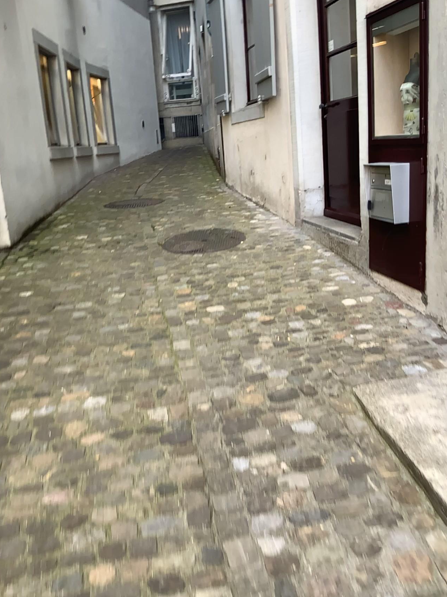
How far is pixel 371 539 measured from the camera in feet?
5.52

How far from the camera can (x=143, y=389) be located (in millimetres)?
2558

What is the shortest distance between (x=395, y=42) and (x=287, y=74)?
164 centimetres

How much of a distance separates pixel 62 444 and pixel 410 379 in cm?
147

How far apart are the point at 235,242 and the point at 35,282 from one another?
1.60 meters

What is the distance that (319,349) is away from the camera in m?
2.75

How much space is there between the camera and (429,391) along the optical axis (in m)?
2.29

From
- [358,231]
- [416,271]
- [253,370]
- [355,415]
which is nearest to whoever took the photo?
[355,415]

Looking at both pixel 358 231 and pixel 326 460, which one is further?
pixel 358 231

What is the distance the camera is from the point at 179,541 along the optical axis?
173 centimetres

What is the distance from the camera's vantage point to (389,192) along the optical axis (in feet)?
10.2

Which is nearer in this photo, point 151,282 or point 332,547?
point 332,547

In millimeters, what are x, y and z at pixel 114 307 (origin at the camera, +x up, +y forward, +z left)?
(-60, 3495, 683)

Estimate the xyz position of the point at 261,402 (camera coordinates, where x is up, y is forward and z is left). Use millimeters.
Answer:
(-439, 2382, -160)

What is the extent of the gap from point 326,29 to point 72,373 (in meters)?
3.46

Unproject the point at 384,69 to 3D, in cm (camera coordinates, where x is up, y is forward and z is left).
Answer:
(132, 321, -93)

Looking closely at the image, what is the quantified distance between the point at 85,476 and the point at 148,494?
0.87 ft

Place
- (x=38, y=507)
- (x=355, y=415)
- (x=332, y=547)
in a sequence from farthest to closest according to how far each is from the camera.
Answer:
(x=355, y=415)
(x=38, y=507)
(x=332, y=547)

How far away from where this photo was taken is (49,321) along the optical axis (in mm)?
3382

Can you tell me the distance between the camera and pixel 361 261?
3.63m

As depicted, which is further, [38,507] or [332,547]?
[38,507]

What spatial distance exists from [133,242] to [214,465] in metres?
3.13

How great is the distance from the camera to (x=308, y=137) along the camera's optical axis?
456 cm
